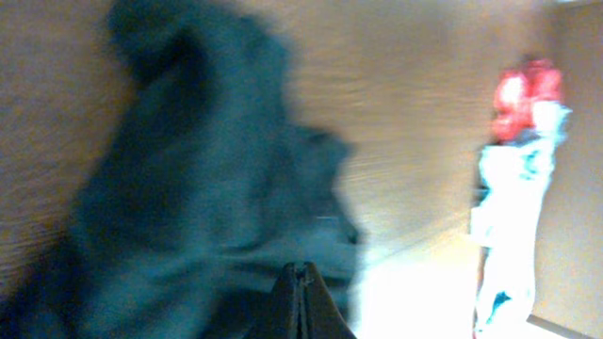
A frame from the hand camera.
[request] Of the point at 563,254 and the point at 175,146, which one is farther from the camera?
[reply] The point at 563,254, I'd say.
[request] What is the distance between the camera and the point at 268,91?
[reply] 17.3 centimeters or so.
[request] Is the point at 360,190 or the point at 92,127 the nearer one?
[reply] The point at 92,127 is nearer.
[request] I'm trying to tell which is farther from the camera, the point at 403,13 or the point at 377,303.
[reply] The point at 377,303 is the more distant one.
